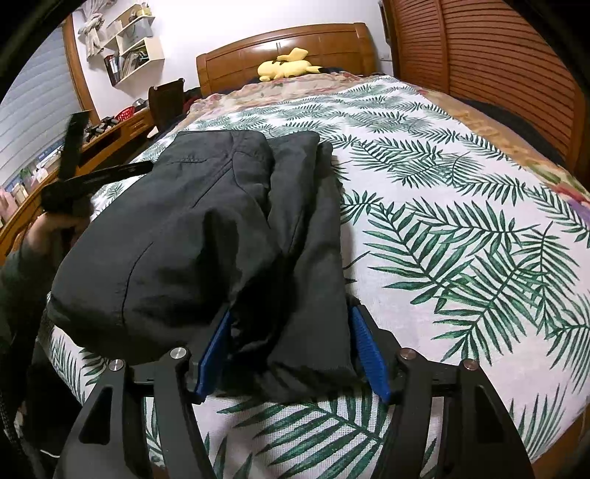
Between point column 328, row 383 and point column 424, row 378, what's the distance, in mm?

approx 45 mm

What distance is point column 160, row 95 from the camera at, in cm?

It's about 110.5 cm away.

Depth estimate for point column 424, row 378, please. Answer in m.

Approximately 0.054 m.

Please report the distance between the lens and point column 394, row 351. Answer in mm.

I'd estimate 70 mm.

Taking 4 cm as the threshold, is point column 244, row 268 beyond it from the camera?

yes

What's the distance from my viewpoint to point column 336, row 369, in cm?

8.3 cm, roughly.

